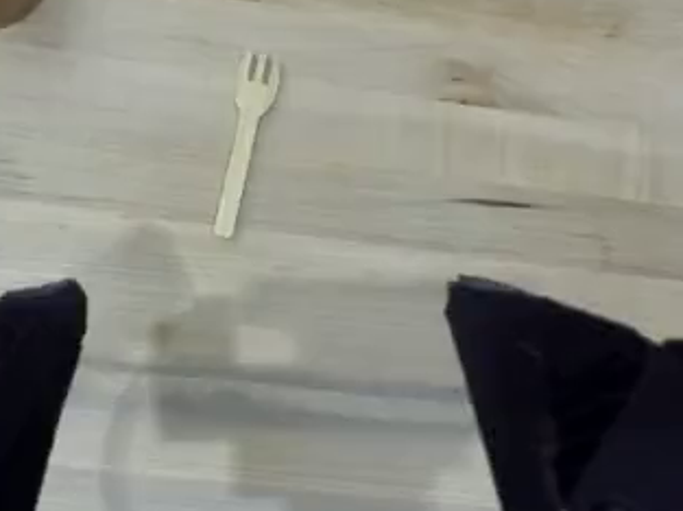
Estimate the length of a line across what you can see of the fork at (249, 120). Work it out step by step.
Physical size ≈ 11.2 cm
Edge pixels: (226, 238), (263, 53)
Size in the image = √((263 - 226)² + (238 - 53)²) = 189 px
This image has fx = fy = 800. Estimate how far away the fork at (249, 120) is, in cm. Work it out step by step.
Depth = focal length · physical size / size in the image = 800 · 11.2 / 189 = 47.4 cm
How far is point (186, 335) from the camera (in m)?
0.458
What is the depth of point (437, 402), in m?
0.468
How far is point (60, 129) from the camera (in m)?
0.462
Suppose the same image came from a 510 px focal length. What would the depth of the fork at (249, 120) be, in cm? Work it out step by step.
Depth = focal length · physical size / size in the image = 510 · 11.2 / 189 = 30.2 cm
